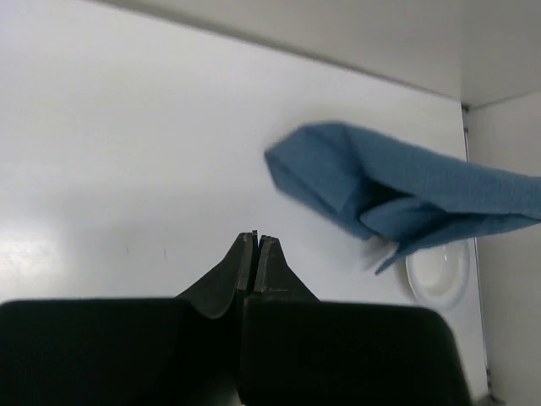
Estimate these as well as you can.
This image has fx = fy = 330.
1. Check the photo: how much farther is the spot at (497, 98) than the spot at (319, 185)?
~8 inches.
2. Report the depth value at the spot at (485, 29).
~19 inches.
3. Depth reading at the spot at (286, 156)?
~21 inches.
4. How do the spot at (496, 378) and the spot at (149, 184) compare, which is closer to the camera?
The spot at (149, 184).
5. Tell me the distance between the camera and the spot at (35, 245).
~14 inches.
